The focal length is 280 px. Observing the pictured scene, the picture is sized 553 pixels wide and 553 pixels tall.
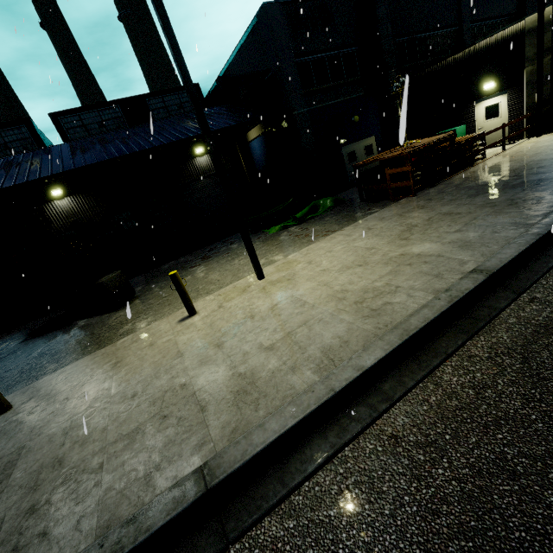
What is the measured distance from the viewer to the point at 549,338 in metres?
3.39

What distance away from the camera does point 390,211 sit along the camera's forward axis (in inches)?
385

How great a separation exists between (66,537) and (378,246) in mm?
7283

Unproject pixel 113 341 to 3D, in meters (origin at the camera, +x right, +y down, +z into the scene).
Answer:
(-4.39, 1.76, 7.46)

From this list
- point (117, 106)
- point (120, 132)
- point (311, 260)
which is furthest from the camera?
point (117, 106)

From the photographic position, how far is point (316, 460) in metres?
2.89

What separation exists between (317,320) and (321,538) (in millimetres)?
2979

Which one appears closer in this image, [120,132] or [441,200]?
[441,200]

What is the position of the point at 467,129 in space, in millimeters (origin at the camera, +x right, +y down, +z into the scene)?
(10950, -8467, 15891)

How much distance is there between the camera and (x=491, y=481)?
2.33 meters

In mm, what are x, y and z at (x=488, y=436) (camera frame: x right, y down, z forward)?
(2023, 1528, 2637)

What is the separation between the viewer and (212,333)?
18.8 feet

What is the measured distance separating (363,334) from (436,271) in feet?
7.03

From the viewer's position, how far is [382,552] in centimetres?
215

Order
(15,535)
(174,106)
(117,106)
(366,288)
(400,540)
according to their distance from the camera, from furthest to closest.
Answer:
(174,106) → (117,106) → (366,288) → (15,535) → (400,540)

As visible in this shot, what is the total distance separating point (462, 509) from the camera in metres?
2.23

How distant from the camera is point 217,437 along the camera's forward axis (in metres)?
3.31

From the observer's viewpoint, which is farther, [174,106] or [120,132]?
[174,106]

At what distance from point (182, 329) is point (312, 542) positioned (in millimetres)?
4846

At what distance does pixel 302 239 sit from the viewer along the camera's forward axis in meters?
10.6

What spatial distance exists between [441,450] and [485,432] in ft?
1.51

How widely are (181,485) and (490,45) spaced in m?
20.6

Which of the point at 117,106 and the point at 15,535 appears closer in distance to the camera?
the point at 15,535
